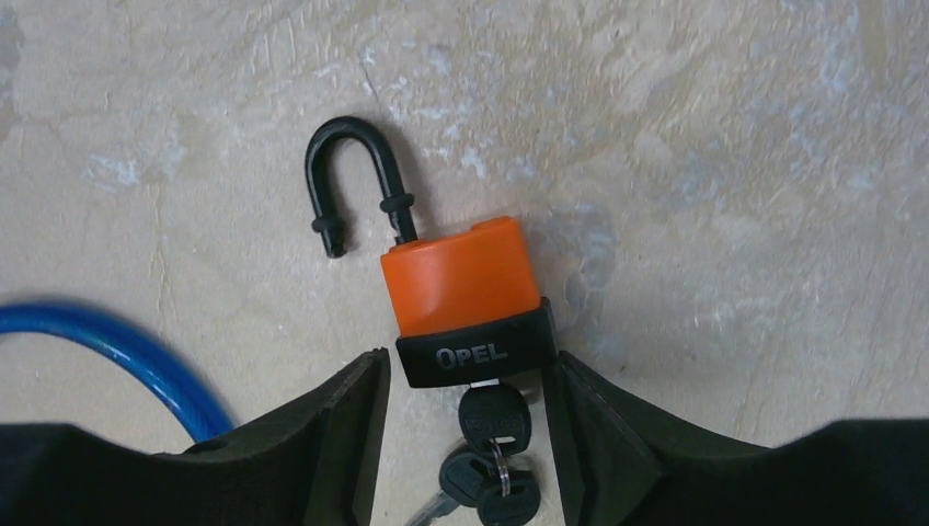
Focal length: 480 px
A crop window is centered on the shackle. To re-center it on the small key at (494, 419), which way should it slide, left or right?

right

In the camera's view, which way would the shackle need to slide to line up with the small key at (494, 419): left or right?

right

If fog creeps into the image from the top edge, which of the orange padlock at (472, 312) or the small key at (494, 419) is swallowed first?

the orange padlock

